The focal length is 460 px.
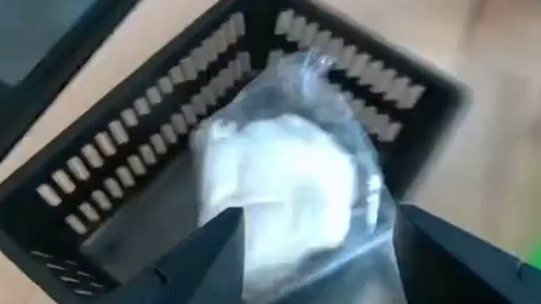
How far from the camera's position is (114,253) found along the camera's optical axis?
0.622 feet

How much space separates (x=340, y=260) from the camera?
0.16m

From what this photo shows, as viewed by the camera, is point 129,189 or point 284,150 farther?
point 129,189

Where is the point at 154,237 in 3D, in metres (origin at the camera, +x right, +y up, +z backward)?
(-0.048, -0.035, -0.193)

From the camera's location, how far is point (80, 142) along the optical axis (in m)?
0.16

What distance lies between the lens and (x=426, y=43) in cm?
26.1

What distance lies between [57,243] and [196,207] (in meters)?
0.06

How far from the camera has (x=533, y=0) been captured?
0.28 m

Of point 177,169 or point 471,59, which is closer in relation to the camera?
point 177,169

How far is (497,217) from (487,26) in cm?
12.3

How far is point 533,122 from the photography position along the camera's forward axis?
24.0 centimetres

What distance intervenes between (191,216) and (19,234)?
0.07 metres

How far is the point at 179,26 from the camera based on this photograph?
0.25 metres

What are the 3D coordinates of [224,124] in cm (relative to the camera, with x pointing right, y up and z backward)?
(-1.7, 1.0, -17.5)

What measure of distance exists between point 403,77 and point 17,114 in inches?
6.87

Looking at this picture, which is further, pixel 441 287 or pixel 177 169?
pixel 177 169

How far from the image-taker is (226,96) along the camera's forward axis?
21.2 cm

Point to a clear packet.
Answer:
[281,179]
